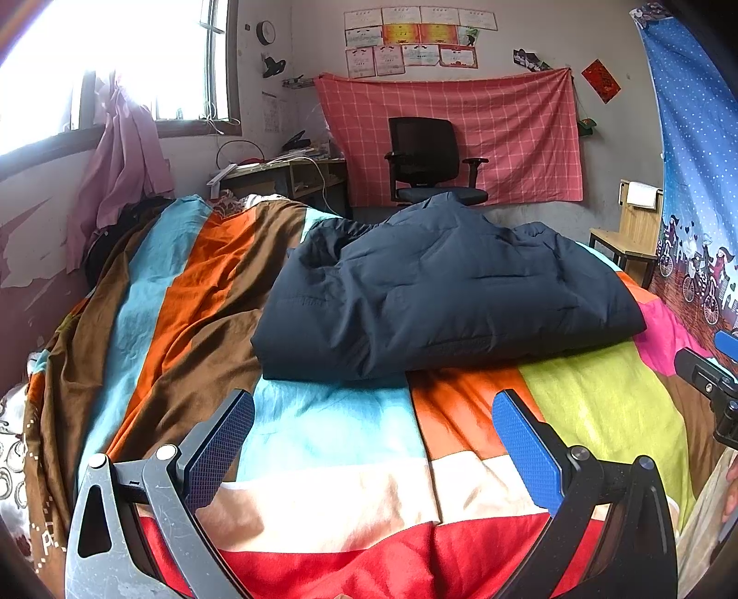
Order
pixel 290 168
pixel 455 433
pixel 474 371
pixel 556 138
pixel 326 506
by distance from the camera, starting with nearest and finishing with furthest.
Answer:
pixel 326 506 → pixel 455 433 → pixel 474 371 → pixel 290 168 → pixel 556 138

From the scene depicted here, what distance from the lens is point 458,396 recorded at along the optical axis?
292 millimetres

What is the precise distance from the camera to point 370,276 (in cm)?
31.9

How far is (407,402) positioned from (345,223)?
0.30 metres

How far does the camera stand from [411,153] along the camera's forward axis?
5.134 feet

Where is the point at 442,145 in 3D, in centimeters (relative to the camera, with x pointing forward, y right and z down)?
(156.5, 46.6, -106.2)

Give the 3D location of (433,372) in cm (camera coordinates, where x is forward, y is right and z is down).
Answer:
(32.8, 7.6, 7.5)

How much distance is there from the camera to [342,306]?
305 mm

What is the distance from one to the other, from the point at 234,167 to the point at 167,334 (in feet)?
2.90

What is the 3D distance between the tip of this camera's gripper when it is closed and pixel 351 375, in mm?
164

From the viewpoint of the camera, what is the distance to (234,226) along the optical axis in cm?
70.7

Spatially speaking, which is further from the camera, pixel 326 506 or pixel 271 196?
pixel 271 196

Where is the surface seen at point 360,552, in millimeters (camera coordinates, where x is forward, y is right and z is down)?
(152, -7, 178)

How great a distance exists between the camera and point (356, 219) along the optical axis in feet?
6.76

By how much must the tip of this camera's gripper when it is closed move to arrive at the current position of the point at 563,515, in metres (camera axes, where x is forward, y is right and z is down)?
(-0.089, 0.046, 0.013)

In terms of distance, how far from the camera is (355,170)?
5.918 ft

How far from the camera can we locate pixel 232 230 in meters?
0.69

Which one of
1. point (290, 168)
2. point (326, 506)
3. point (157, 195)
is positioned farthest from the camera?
point (290, 168)

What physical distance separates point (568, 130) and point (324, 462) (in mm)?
2415

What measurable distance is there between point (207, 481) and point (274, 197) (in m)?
0.90

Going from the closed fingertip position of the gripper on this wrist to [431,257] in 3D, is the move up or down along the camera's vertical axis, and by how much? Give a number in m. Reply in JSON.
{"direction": "up", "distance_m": 0.095}

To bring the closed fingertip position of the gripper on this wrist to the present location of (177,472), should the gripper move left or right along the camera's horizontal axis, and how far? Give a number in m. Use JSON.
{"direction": "left", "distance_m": 0.055}

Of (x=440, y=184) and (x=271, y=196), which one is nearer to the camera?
(x=271, y=196)

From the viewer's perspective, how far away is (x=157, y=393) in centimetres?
26.2

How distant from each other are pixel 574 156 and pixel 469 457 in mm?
2286

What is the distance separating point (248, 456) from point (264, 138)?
167.4 centimetres

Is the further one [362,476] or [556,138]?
[556,138]
